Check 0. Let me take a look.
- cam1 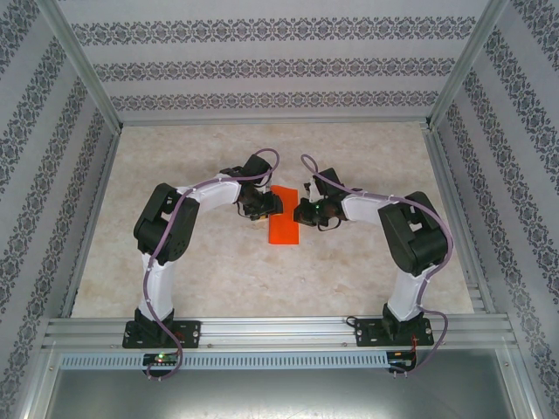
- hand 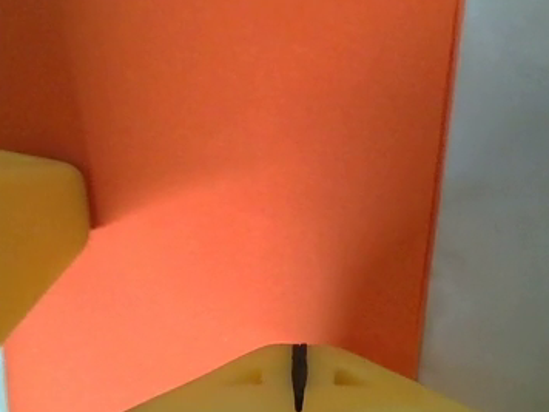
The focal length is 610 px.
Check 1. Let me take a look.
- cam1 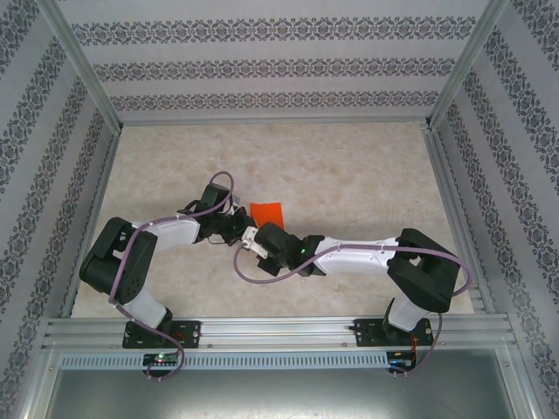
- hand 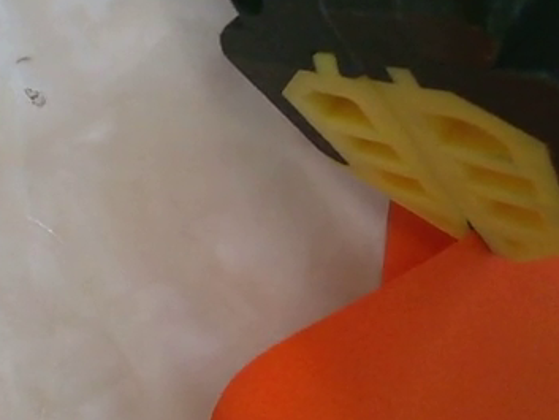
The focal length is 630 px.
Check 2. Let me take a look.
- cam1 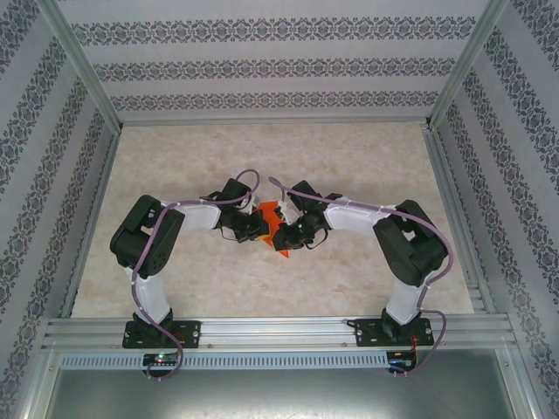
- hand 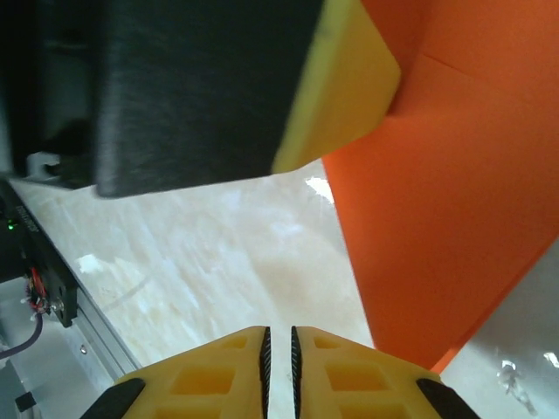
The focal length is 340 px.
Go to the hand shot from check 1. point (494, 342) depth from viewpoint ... 6 inches
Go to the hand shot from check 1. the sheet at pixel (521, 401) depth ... 6 inches
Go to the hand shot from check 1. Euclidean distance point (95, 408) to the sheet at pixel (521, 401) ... 4 inches
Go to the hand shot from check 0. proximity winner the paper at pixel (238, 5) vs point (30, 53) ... the paper at pixel (238, 5)
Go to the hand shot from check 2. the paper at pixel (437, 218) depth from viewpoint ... 4 inches
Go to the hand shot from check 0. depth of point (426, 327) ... 4 inches
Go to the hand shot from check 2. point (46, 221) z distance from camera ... 12 inches
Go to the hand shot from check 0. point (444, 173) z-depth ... 3 inches
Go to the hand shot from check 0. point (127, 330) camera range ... 5 inches
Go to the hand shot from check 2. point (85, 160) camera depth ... 3 inches
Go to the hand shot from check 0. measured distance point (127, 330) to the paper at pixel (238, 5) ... 3 inches
